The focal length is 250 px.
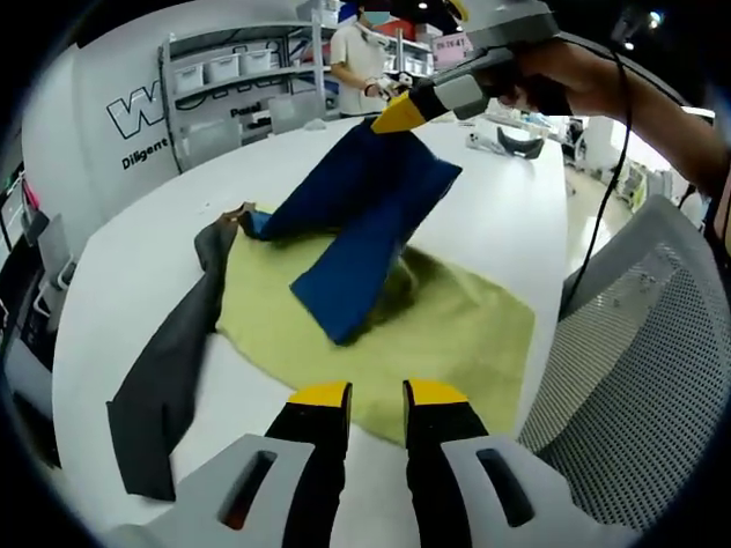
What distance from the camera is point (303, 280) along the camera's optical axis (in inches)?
9.05

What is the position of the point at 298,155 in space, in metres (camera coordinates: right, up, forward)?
(-0.190, 0.336, 0.624)

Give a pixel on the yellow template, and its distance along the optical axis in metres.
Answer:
(457, 331), 0.188 metres

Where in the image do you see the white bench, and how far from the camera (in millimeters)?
(503,215), 331 millimeters

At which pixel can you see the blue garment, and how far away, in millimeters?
(364, 227), 222 millimeters

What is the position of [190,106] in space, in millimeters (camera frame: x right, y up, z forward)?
(-1785, 1679, 1558)

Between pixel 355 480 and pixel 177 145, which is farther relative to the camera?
pixel 177 145

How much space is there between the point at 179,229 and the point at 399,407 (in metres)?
0.467

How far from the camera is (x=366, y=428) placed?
138 mm

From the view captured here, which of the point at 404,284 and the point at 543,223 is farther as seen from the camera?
the point at 543,223

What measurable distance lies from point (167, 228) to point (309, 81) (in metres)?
3.161

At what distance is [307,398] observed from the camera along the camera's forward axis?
0.298ft

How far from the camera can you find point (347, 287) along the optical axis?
20.5 centimetres

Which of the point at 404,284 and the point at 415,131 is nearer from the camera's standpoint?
the point at 404,284

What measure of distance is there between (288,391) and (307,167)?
506 mm

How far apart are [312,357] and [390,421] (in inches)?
2.98

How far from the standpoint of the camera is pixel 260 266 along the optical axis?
0.262m

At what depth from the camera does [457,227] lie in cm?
30.7

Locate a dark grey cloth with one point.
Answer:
(168, 377)

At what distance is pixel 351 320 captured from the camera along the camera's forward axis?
18.8 centimetres

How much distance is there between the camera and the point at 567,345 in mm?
159
